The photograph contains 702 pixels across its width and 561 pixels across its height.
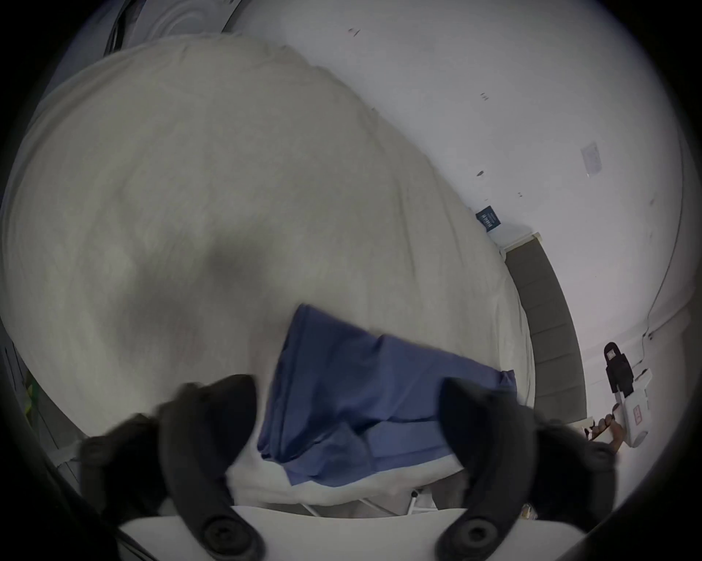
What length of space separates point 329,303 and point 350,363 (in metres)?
0.06

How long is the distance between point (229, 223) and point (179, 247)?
49 mm

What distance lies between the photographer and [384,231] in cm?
29.4

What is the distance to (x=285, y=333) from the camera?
0.15 m

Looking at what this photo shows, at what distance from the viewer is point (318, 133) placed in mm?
295

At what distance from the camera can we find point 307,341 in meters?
0.16

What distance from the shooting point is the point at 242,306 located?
14.1 centimetres

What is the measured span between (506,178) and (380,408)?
1322 millimetres

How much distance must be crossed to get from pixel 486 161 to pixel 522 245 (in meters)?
0.63

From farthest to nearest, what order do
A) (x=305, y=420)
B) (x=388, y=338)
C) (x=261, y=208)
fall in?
(x=388, y=338), (x=261, y=208), (x=305, y=420)

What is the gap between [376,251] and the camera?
264 millimetres

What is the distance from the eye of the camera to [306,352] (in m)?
0.15

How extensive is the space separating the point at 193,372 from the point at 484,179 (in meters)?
1.36

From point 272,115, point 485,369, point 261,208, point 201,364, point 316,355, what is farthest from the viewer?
point 485,369

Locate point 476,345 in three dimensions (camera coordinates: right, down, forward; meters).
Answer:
(0.274, 0.140, 0.389)

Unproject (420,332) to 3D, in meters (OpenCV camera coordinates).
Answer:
(0.092, 0.068, 0.263)

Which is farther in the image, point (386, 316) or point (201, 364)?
point (386, 316)

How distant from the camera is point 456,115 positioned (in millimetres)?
712

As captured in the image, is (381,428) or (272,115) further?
(272,115)

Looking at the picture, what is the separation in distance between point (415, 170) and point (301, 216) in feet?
1.63

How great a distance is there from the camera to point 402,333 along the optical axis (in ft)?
0.79

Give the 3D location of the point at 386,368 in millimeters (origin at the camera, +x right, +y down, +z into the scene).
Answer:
(35, 88, 197)

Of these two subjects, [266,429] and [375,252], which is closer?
[266,429]
